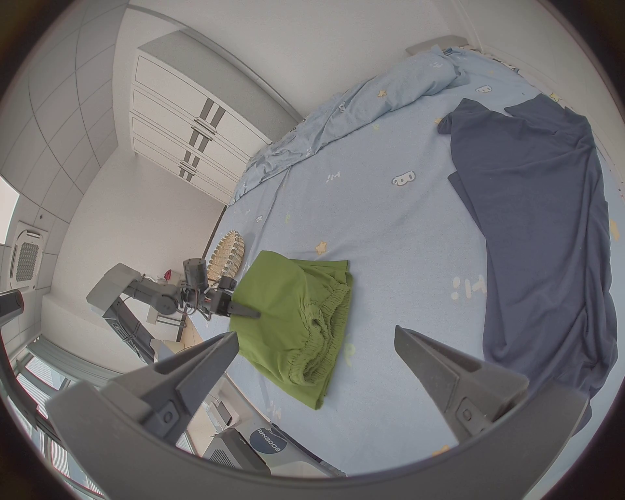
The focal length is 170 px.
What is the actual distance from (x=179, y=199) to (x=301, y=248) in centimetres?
356.3

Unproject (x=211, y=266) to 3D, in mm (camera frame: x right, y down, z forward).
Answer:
(-497, 76, 754)

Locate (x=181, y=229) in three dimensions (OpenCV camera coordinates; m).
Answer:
(-2.560, -0.422, 2.780)

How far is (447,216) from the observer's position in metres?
0.23

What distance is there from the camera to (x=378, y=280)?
0.27m

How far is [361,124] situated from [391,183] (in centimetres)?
34.4

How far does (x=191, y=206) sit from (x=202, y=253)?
0.97 metres

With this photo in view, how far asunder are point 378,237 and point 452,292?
0.530 ft

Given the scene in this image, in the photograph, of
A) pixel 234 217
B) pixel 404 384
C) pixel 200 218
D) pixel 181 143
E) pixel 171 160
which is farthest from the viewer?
pixel 200 218

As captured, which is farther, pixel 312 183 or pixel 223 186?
pixel 223 186

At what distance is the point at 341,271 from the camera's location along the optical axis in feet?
1.03

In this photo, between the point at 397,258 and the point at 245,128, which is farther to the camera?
the point at 245,128

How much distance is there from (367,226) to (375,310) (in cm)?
16.8

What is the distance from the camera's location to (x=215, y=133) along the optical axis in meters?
1.21

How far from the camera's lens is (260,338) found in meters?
0.29

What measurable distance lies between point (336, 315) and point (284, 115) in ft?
5.95

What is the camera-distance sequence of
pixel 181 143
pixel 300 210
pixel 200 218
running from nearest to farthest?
pixel 300 210 → pixel 181 143 → pixel 200 218

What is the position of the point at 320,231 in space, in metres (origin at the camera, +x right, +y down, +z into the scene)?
(0.022, -0.049, 0.426)

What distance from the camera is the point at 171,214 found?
264.0 cm

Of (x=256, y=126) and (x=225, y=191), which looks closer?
(x=256, y=126)

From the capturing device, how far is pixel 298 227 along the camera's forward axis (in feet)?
1.65

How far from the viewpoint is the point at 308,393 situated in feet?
0.75

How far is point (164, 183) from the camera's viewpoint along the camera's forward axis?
242.9 cm
